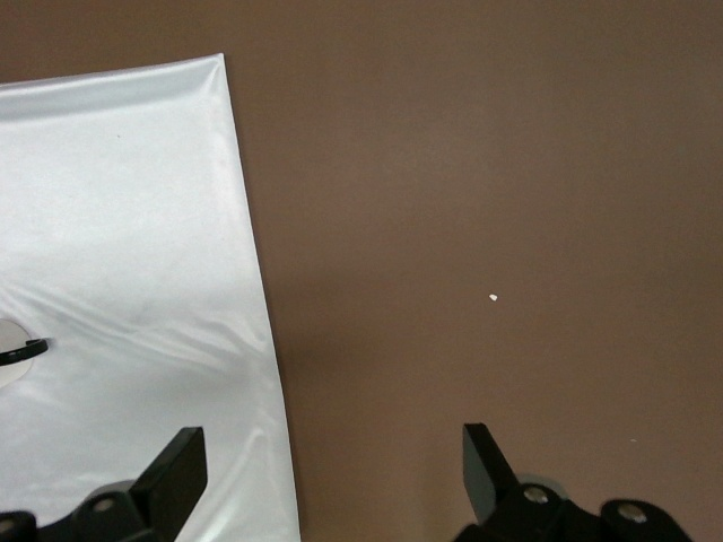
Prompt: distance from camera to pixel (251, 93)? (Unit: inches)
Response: 22 in

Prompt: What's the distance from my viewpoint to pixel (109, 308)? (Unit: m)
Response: 0.58 m

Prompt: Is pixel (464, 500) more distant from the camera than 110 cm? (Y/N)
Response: N

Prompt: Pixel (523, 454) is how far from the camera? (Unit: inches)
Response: 24 in

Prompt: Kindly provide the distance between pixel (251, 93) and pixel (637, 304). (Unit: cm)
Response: 58 cm

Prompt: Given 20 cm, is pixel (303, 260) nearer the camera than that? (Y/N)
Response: N

